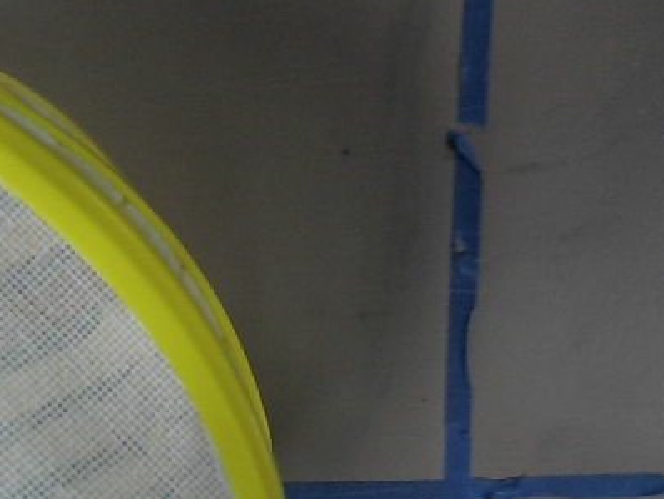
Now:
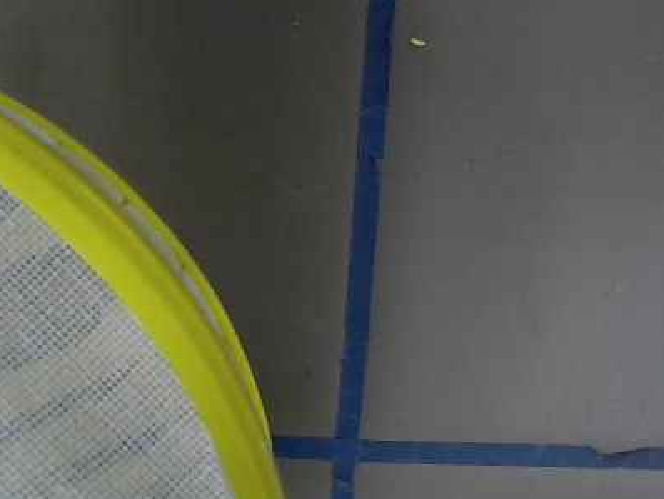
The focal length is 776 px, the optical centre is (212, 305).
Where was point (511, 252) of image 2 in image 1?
out of view
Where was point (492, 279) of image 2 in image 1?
out of view
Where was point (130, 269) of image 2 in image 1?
moved
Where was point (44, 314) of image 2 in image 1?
moved
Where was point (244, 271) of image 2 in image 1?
out of view
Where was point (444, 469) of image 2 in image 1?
out of view
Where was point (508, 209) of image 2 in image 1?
out of view
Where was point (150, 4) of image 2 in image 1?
out of view
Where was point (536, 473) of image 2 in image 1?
out of view
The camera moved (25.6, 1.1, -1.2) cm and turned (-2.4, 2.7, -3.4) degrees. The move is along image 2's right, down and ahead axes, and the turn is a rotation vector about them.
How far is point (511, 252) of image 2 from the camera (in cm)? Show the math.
Same point in image 1: out of view, so can't triangulate
Depth ≈ 30.0 cm
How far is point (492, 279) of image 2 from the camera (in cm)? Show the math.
Same point in image 1: out of view, so can't triangulate
Depth ≈ 30.3 cm
